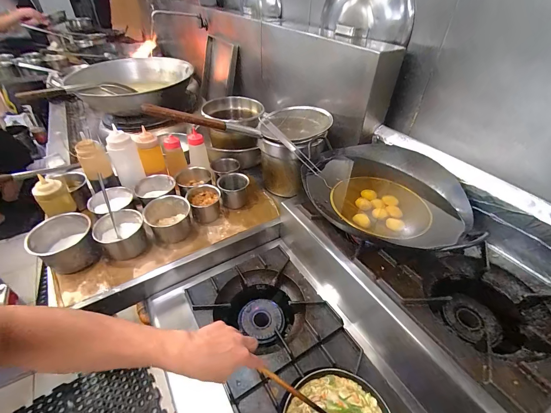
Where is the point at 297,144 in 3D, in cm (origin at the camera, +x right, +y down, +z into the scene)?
(6.8, -18.6, 83.0)

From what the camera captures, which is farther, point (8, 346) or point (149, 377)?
point (149, 377)

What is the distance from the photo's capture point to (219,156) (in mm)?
997

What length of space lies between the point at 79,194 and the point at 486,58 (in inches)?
46.07

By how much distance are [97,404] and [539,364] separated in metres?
1.464

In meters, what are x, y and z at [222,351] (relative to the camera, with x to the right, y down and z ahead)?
(-0.074, 0.204, 0.385)

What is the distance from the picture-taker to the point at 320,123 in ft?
3.011

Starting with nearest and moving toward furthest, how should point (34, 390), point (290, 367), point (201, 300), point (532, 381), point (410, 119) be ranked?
point (532, 381) < point (290, 367) < point (201, 300) < point (410, 119) < point (34, 390)

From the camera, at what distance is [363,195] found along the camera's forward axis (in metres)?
0.716

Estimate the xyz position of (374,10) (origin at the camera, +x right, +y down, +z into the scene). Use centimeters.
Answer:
(30.7, -60.7, 85.1)

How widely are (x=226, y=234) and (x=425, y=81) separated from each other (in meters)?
0.705

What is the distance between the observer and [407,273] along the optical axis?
0.601 metres

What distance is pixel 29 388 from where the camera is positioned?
1.147 meters

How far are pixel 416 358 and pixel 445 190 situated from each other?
40.8 cm

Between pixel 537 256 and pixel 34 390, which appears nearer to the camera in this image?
pixel 537 256

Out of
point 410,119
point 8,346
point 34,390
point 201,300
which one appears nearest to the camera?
point 8,346

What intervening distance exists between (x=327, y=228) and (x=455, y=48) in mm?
557

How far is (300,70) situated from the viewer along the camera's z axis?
114.0cm

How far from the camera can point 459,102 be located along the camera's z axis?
2.406ft

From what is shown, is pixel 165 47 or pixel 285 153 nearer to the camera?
pixel 285 153

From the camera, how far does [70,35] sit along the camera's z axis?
181.6cm

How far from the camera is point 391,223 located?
64.2cm

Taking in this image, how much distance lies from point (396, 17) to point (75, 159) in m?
1.221
